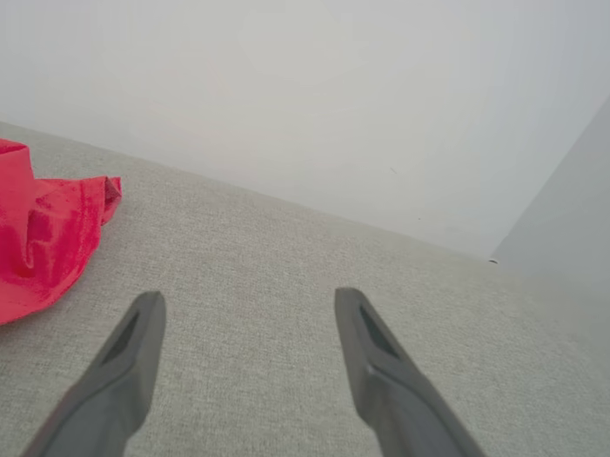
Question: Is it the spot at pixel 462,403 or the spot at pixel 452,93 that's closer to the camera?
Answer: spot at pixel 462,403

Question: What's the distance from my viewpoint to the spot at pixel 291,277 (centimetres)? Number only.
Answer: 34.0

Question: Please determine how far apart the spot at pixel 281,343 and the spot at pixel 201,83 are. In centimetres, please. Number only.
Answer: 43.5

